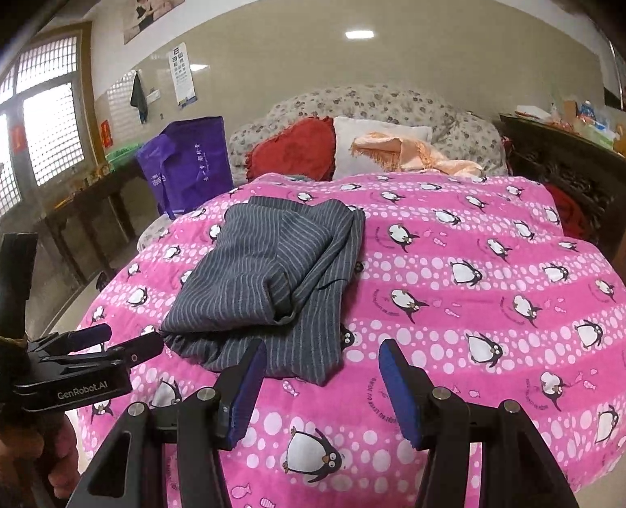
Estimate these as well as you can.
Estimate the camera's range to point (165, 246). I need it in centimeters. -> Roughly 53.2 centimeters
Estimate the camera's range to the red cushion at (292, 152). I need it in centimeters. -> Roughly 98.3 centimeters
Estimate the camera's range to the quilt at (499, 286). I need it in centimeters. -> Roughly 30.8 centimeters
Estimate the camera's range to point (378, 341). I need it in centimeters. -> Roughly 27.3 centimeters
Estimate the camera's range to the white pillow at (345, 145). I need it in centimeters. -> Roughly 92.5 centimeters
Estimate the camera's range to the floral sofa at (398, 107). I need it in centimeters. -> Roughly 91.8 centimeters
